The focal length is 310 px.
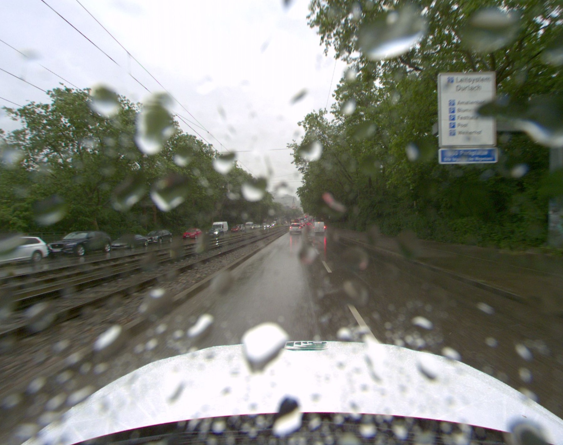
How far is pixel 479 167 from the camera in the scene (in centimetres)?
1289

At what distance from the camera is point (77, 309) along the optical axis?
5.42 m

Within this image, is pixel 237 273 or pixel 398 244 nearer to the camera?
pixel 237 273

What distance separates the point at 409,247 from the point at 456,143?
20.9 ft

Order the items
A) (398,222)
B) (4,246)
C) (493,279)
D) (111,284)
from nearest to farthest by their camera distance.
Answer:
1. (493,279)
2. (111,284)
3. (4,246)
4. (398,222)

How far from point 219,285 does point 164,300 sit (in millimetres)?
2070

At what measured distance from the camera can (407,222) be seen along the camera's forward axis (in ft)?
81.9

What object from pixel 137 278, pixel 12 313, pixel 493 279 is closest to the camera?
pixel 12 313

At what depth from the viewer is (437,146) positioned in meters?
9.97

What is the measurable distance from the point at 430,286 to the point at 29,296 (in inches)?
329

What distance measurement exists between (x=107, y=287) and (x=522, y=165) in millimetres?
16231

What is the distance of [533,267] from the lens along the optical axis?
1127cm

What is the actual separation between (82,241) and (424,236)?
2269 centimetres

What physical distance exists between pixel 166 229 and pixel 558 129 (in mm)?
46728

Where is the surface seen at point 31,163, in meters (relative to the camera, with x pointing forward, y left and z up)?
(28.97, 22.26, 5.24)

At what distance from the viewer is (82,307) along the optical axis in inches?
218

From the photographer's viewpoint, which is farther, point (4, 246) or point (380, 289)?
point (4, 246)

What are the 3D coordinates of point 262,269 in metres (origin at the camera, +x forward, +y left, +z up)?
(10.34, 0.60, -1.54)

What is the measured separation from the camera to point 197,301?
6.37 meters

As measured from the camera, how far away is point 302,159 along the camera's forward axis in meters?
40.5

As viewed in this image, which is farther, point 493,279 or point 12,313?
point 493,279

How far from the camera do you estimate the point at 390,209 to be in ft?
99.1

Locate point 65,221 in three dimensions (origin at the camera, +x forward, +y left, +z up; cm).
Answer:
(3249, 2169, 8)
